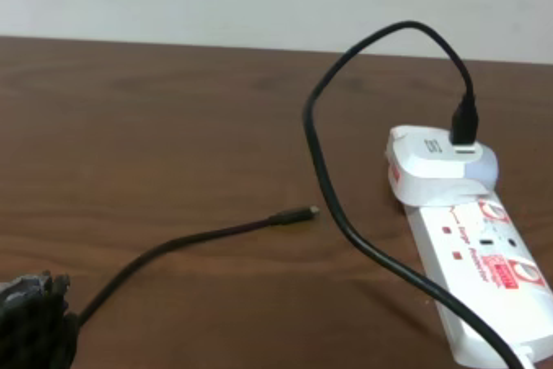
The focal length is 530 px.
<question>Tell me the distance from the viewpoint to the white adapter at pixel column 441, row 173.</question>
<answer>13.4 inches.</answer>
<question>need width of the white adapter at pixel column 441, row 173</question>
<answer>2.7 inches.</answer>
